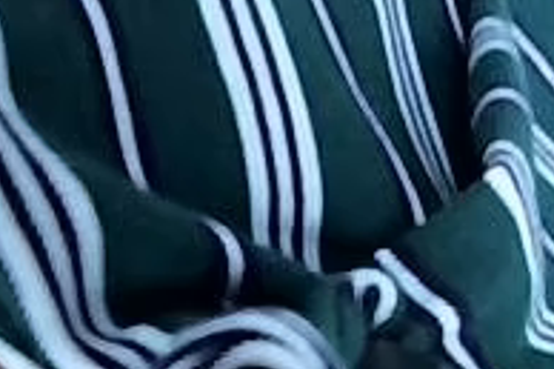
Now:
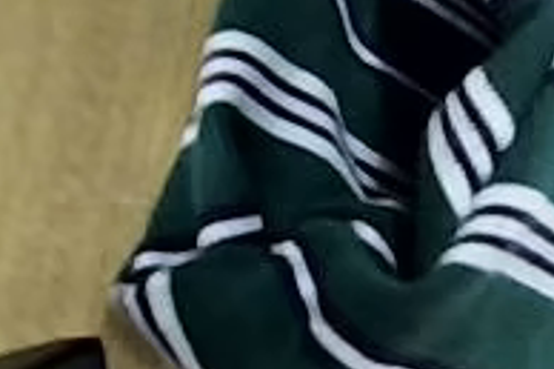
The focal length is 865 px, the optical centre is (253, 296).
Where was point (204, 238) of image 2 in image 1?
moved
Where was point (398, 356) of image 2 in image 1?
moved
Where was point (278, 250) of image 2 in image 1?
moved
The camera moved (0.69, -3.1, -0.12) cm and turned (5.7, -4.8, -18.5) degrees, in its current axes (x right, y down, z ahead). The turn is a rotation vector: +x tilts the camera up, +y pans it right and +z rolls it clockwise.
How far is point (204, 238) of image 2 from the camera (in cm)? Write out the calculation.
Match in image 1: it moved, so can't triangulate
Depth by eye ≈ 12.6 cm
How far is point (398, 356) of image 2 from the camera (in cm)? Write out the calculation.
Match in image 1: it moved, so can't triangulate
Depth by eye ≈ 12.4 cm
